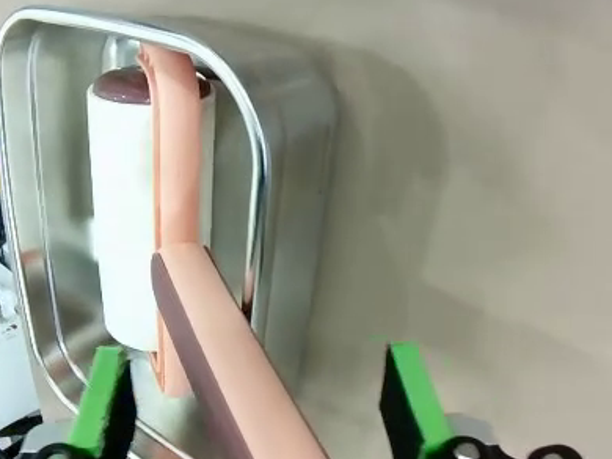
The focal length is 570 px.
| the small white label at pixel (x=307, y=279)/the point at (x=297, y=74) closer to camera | not in view |
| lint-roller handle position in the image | (x=209, y=338) |
